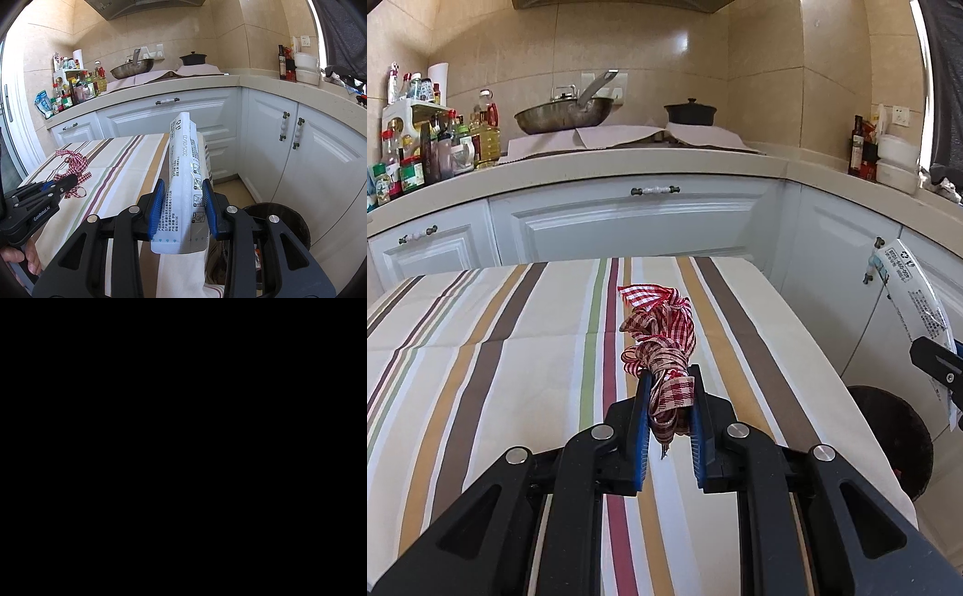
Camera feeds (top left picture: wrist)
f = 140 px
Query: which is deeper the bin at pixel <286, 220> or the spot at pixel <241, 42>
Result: spot at pixel <241, 42>
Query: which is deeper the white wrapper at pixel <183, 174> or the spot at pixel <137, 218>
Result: white wrapper at pixel <183, 174>
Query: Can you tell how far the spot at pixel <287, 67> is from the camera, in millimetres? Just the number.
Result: 609
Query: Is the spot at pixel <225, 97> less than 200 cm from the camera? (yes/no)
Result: Yes.
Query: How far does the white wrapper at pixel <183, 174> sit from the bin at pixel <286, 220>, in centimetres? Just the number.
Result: 44.8
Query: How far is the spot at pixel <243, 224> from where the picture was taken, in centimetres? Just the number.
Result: 6.2
